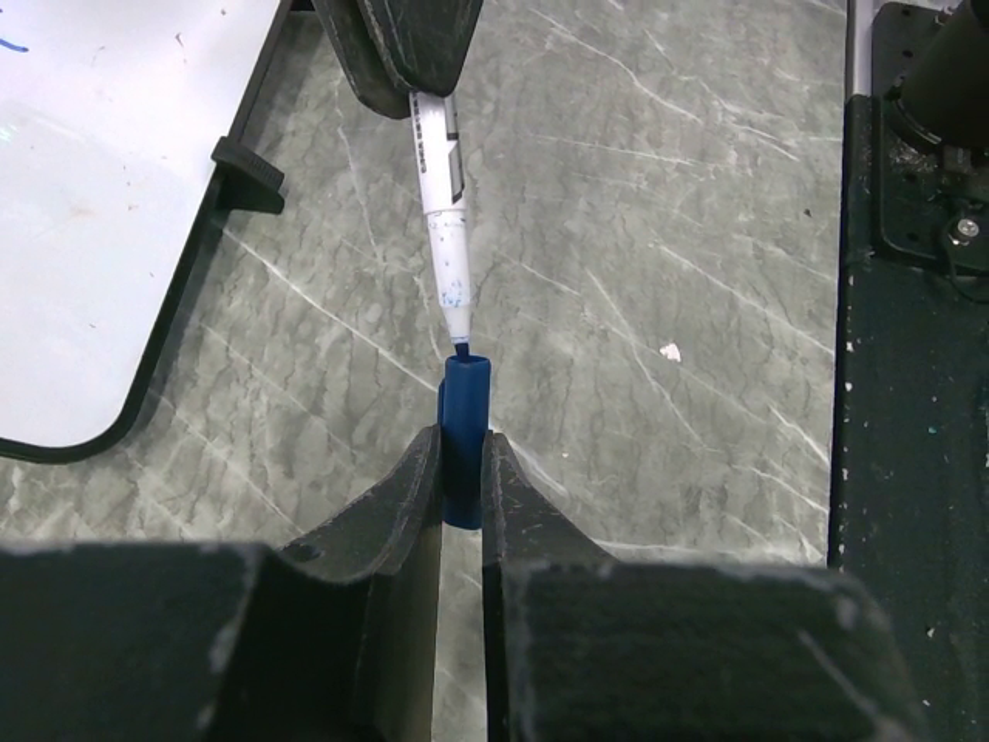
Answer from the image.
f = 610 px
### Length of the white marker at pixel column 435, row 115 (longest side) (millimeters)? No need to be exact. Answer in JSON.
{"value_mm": 53}

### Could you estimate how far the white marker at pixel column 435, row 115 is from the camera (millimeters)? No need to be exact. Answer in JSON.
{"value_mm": 126}

